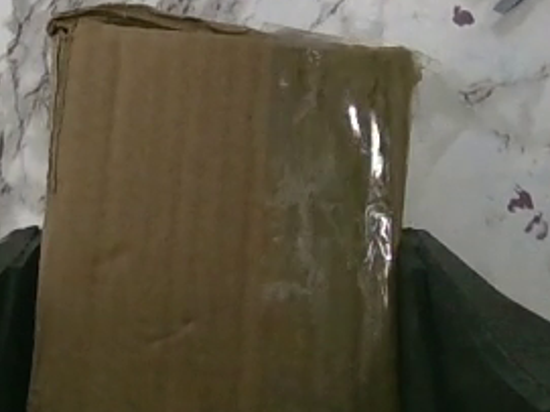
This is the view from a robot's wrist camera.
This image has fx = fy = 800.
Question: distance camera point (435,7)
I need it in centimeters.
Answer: 32.5cm

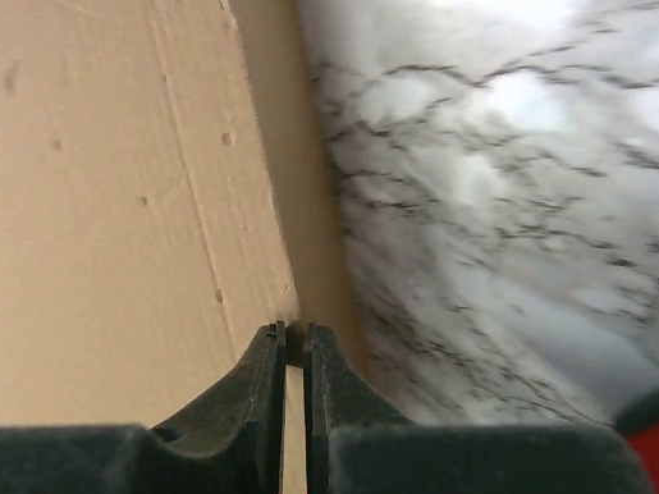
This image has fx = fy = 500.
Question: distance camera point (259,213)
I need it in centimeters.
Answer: 14.6cm

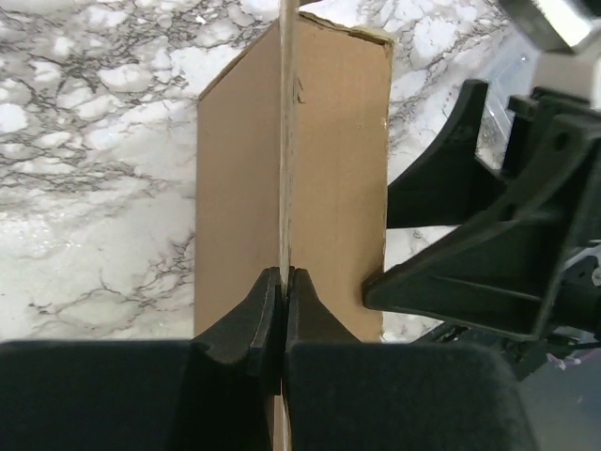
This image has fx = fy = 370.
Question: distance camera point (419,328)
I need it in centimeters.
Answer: 45.3cm

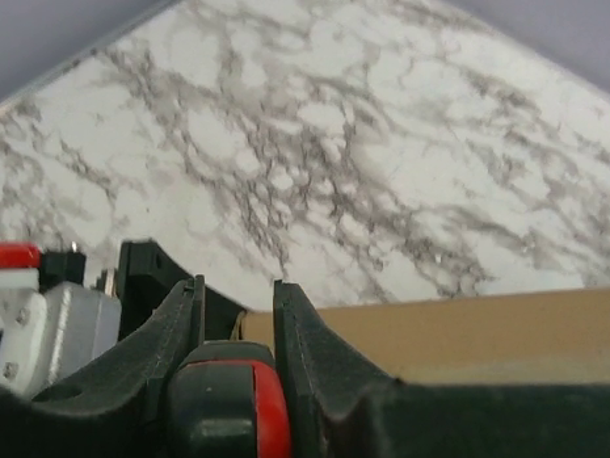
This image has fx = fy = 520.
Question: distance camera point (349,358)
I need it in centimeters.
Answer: 9.1cm

